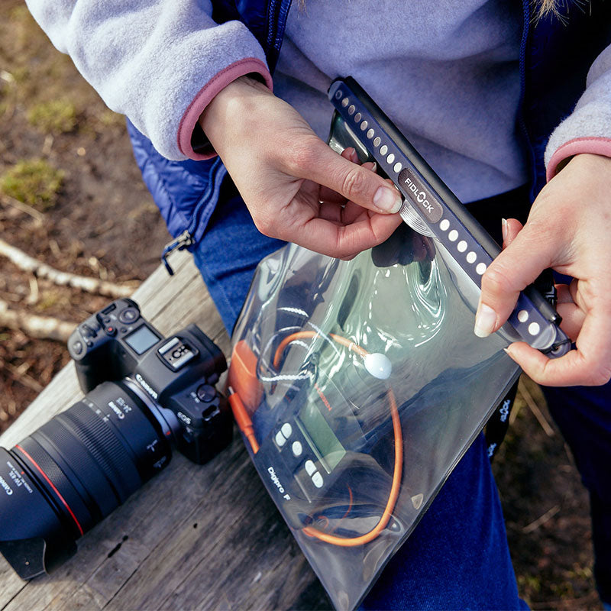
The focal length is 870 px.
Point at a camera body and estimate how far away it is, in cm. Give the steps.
Pixel: (158, 373)
Edges: (88, 318), (230, 431)
Span in the image = sqrt((230 - 88)**2 + (431 - 318)**2) = 181 px
Actual span ~ 13.8 cm
Depth = focal length * actual span / span in the image = 870 * 13.8 / 181 = 66.3 cm
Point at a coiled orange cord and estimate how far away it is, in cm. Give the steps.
Pixel: (397, 439)
Edges: (279, 344), (382, 529)
Span in the image = sqrt((382 - 279)**2 + (529 - 344)**2) = 212 px
Actual span ~ 14.5 cm
Depth = focal length * actual span / span in the image = 870 * 14.5 / 212 = 59.5 cm
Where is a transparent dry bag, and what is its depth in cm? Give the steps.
Pixel: (360, 396)
Edges: (332, 600), (399, 227)
Span in the image = sqrt((399 - 332)**2 + (600 - 227)**2) = 379 px
Actual span ~ 25.6 cm
Depth = focal length * actual span / span in the image = 870 * 25.6 / 379 = 58.8 cm
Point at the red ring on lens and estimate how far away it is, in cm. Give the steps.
Pixel: (52, 486)
Edges: (17, 444), (83, 534)
Span in the image = sqrt((83 - 17)**2 + (534 - 444)**2) = 112 px
Actual span ~ 7.8 cm
Depth = focal length * actual span / span in the image = 870 * 7.8 / 112 = 60.6 cm
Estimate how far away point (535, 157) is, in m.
0.67
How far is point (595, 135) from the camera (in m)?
0.54
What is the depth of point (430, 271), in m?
0.56
